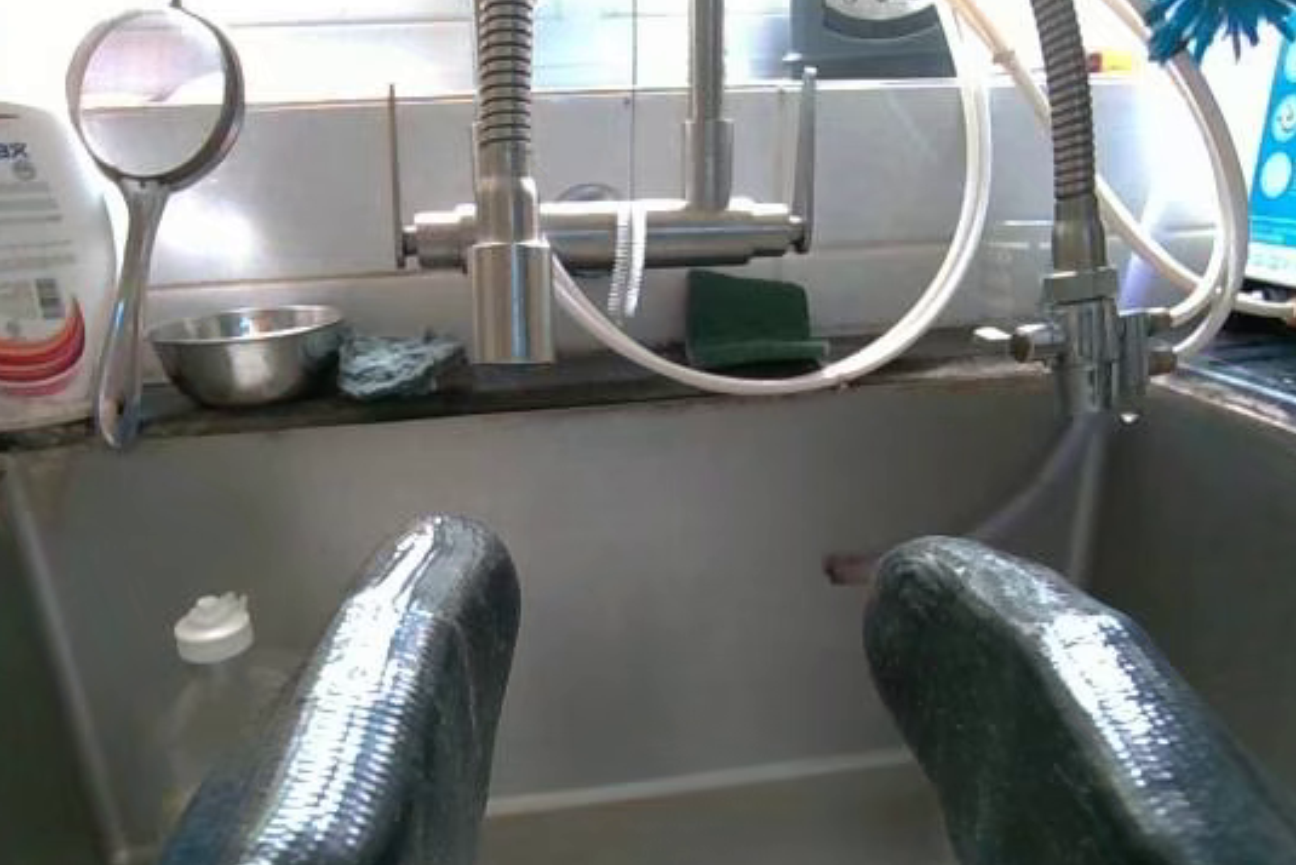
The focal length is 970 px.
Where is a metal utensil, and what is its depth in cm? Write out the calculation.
Location: (236, 354)
Opposite edges: (166, 367), (337, 346)
Span in the image = √((337 - 166)² + (367 - 346)²) = 172 px
True span ≈ 7.3 cm
Distance from the camera = focal length × true span / span in the image = 970 × 7.3 / 172 = 41.2 cm
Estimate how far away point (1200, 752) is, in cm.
6.1
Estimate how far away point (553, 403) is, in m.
0.444
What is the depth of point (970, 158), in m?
0.486
